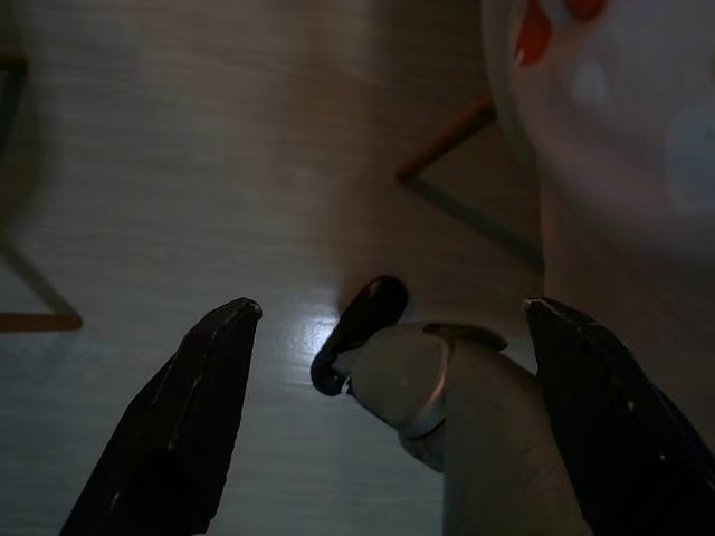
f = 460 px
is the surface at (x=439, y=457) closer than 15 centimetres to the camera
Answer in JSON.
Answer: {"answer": false}
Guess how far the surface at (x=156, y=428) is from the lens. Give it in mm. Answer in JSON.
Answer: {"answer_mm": 68}
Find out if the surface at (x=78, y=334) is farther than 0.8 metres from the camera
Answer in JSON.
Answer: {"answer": false}
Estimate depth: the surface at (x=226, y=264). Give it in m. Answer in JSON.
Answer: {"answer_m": 0.621}
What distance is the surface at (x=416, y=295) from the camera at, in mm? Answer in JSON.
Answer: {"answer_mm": 646}
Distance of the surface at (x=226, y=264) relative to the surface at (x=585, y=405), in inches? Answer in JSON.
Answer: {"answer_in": 23.0}
